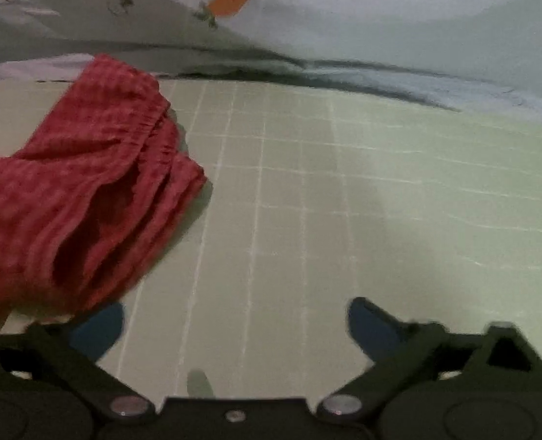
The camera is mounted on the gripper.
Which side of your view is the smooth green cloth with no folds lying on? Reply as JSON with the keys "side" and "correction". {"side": "left", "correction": "The cloth is red and folded, not green and smooth."}
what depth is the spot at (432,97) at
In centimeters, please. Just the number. 42.9
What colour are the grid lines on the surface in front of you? The grid lines are a pale, whitish colour.
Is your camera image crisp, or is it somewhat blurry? The image is somewhat blurry, with soft edges and little fine detail.
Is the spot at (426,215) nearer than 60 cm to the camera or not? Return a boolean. True
